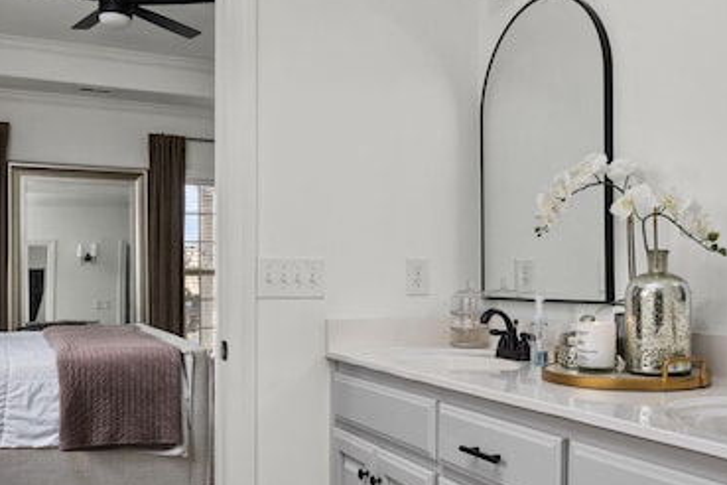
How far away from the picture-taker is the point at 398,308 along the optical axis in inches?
94.9

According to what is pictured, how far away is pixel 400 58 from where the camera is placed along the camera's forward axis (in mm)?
2480

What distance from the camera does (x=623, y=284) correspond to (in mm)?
1983

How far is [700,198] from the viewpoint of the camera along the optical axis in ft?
5.83

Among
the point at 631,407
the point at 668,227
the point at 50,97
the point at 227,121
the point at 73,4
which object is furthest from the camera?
the point at 50,97

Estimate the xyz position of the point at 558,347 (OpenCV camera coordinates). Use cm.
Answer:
(46, 25, 174)

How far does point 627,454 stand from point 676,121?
3.23 ft

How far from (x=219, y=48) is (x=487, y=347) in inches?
48.5

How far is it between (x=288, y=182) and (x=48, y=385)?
6.38ft

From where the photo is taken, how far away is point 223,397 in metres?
2.21

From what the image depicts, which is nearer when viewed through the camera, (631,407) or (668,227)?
(631,407)

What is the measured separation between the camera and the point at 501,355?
2122 mm

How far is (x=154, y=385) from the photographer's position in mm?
3662

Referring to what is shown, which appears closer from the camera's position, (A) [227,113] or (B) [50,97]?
(A) [227,113]

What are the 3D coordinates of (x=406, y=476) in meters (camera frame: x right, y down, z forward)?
(0.11, 0.58, 1.81)

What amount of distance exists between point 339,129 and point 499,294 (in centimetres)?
74

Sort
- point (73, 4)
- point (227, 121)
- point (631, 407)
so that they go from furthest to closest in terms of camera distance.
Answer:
point (73, 4), point (227, 121), point (631, 407)

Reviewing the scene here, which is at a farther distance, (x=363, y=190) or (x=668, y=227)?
(x=363, y=190)

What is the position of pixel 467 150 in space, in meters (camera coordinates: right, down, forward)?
(0.35, -0.31, 2.56)

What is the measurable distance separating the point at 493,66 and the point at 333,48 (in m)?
0.54

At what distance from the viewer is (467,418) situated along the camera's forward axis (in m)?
1.60

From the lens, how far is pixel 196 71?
5909mm

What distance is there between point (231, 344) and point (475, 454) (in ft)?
3.05
